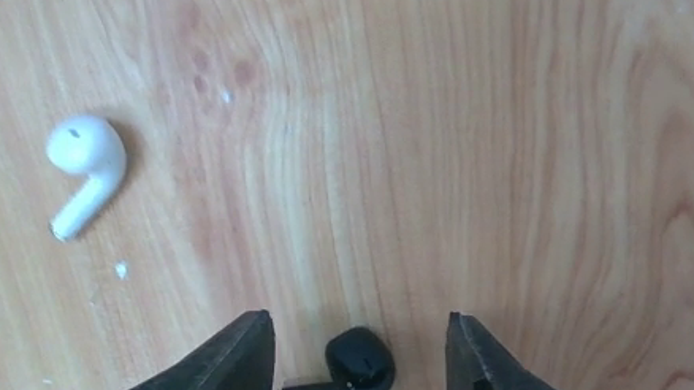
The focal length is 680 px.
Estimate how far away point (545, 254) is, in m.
0.165
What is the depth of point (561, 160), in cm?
16.2
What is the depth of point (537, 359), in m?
0.168
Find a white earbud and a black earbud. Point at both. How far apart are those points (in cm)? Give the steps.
White earbud: at (84, 148), depth ~ 15.8 cm
Black earbud: at (358, 359), depth ~ 16.4 cm
Difference in the image plane ~ 8.1 cm
Depth difference = 16.4 - 15.8 = 0.6 cm
Distance = sqrt(difference in the image plane**2 + depth difference**2) = sqrt(8.1**2 + 0.6**2) = 8.1 cm
